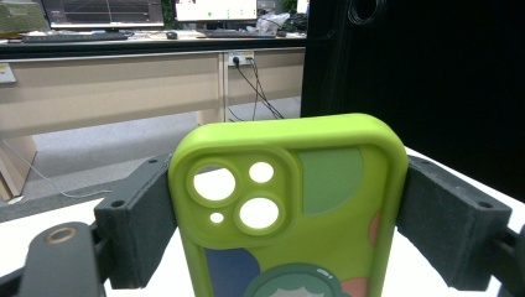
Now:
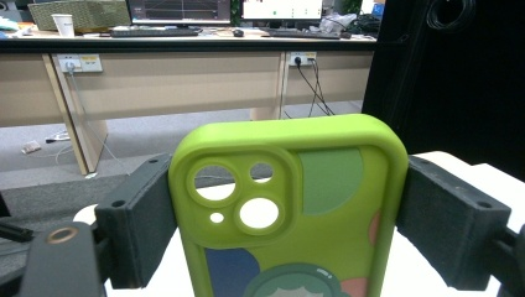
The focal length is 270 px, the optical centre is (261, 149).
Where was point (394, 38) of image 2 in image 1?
[322, 35]
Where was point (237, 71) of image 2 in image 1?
[174, 74]
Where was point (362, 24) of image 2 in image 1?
[297, 22]
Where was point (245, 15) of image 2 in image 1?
[179, 17]
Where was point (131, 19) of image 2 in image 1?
[50, 23]
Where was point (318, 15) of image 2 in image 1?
[254, 15]
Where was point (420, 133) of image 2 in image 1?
hidden
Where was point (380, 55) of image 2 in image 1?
[311, 51]
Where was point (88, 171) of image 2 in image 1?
[12, 195]
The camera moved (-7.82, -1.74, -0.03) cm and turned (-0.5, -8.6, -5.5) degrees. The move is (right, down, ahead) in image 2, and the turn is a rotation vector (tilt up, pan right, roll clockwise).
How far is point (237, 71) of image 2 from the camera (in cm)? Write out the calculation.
Same point in image 1: (174, 74)
Lens distortion: small
Without the rotation = (174, 74) rotated by (0.5, 8.6, 5.5) degrees = (224, 68)
Shift in x = 224 - 237 = -13 px
Pixels from centre = 224 - 261 = -37 px
Depth = (focal length * move right - pixels from centre * move ahead) / shift = (270 * (-7.82) - (-37) * (-0.03)) / (-13) = (-2111.4 - 1.11) / (-13) = -2112.51 / (-13) = 162.5 cm
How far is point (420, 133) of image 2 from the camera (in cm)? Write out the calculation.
Same point in image 1: hidden, so can't triangulate
Depth ≈ 138.1 cm
